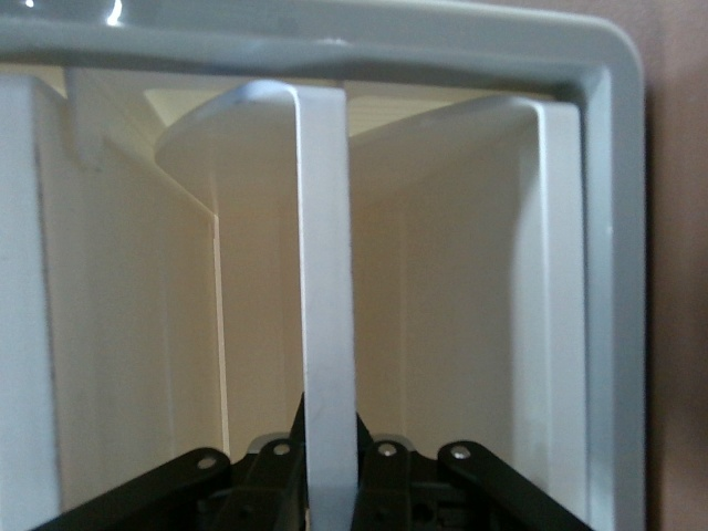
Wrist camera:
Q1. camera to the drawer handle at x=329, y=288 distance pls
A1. 0.103 meters

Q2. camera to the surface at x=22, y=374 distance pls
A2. 0.092 meters

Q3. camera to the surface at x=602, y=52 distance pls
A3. 0.110 meters

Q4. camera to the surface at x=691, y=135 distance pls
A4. 0.106 meters

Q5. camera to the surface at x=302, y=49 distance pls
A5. 0.096 meters

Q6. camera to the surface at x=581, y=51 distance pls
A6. 0.109 meters

